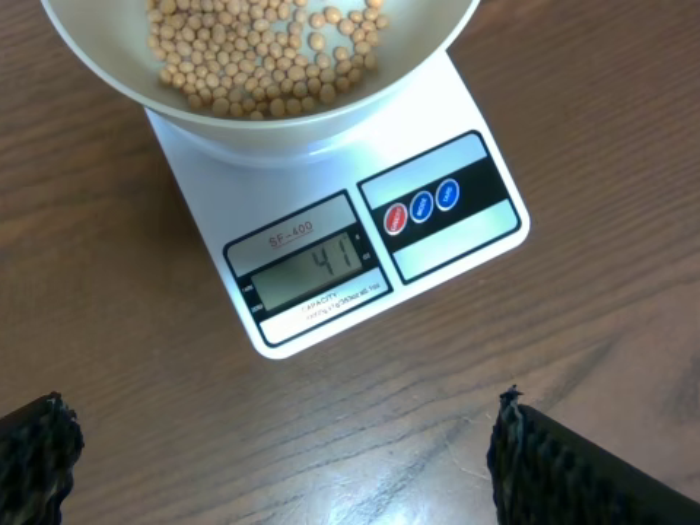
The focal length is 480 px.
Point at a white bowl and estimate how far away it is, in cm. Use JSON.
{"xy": [101, 26], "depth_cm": 19.5}
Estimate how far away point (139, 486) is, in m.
0.238
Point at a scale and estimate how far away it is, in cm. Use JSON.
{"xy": [347, 220], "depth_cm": 23.3}
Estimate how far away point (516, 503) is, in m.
0.094
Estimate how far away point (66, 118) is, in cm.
26.4
